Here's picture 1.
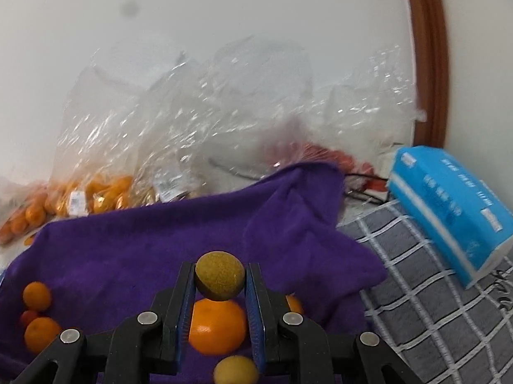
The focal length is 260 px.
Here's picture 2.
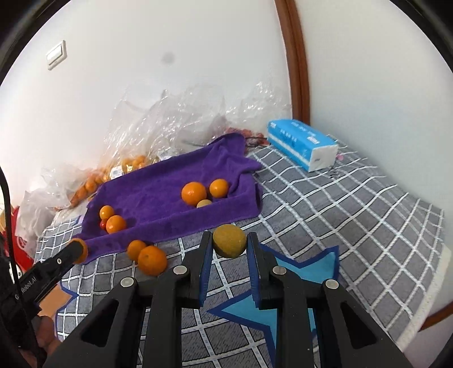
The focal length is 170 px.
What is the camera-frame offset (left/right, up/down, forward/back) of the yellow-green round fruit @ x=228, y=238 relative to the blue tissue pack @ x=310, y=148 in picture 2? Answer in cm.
left: 14.8 / down: 10.9 / back: 17.9
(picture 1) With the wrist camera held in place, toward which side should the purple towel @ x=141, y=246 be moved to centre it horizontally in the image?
right
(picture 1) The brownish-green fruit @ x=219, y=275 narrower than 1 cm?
No.
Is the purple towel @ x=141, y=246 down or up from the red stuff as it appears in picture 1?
down
